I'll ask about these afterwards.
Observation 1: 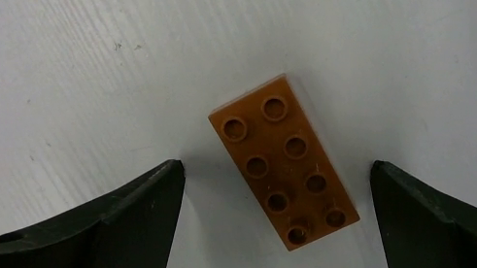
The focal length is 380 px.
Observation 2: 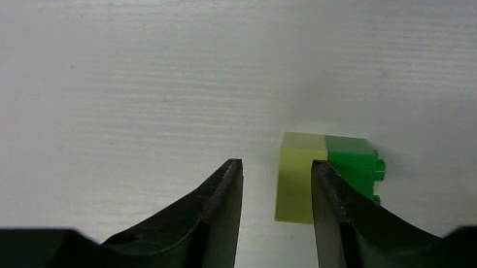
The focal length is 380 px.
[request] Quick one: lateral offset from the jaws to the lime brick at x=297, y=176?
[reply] Right by 0.3 inches.
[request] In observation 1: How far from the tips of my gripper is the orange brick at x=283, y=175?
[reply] 0.4 inches.
